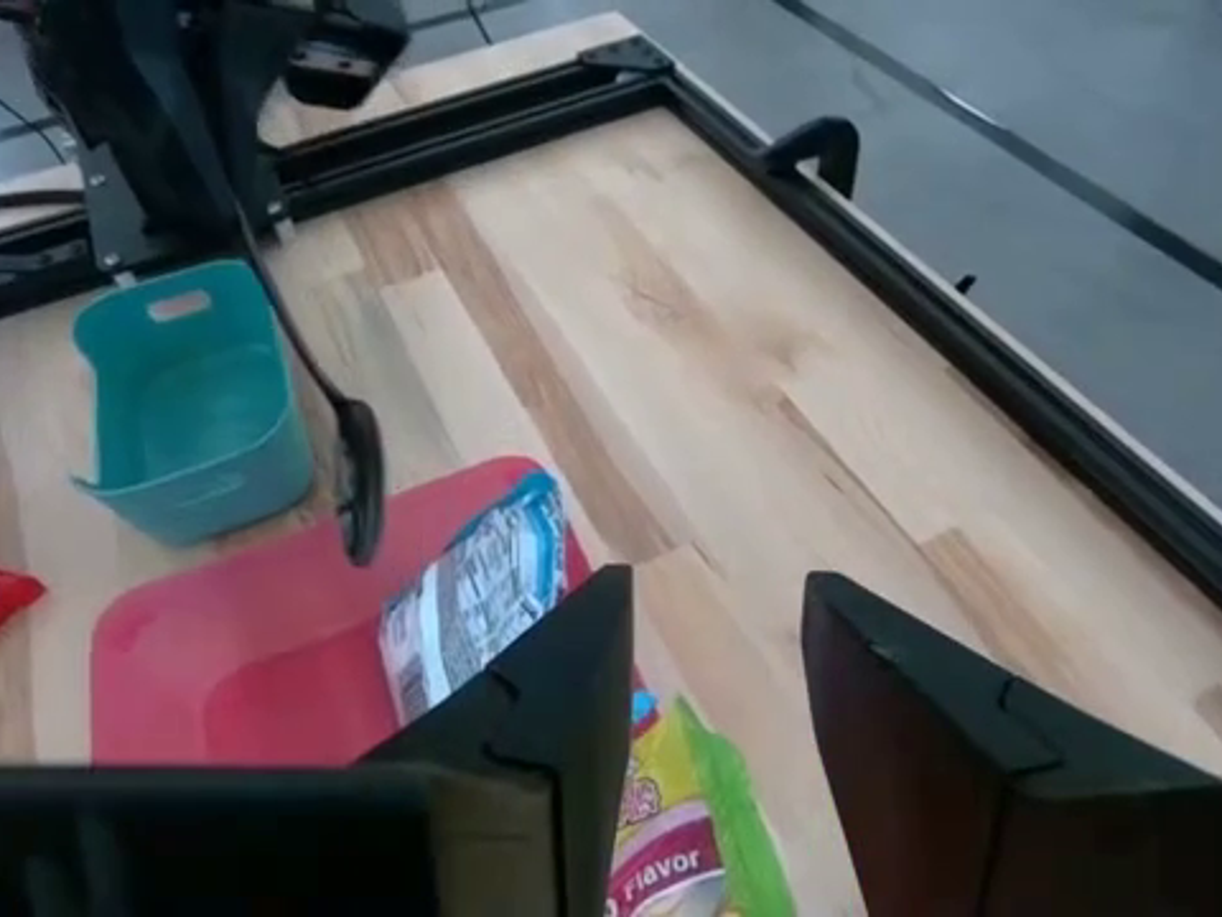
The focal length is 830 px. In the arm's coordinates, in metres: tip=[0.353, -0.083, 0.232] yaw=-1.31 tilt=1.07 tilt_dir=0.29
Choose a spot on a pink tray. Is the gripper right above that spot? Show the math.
Pink tray: at (232, 650)
Where the gripper would land: (711, 891)
Offset right in the image ≈ -0.205 m
Offset up in the image ≈ 0.120 m
Image right, in the arm's axes = (cos(yaw), sin(yaw)) = (cos(-1.31), sin(-1.31)) = (0.258, -0.966)
Image up, in the arm's axes = (-sin(yaw), cos(yaw)) = (0.966, 0.258)
Move = offset right · image right + offset up · image up = -0.205 · (0.258, -0.966) + 0.120 · (0.966, 0.258) = (0.063, 0.229) m
Target = tip + move = (0.353, -0.083) + (0.063, 0.229) = (0.416, 0.146) m
Distance to move = √(0.063² + 0.229²) = 0.238 m
Lined up (within 0.02 m)? 0.238 ≥ 0.02, so no
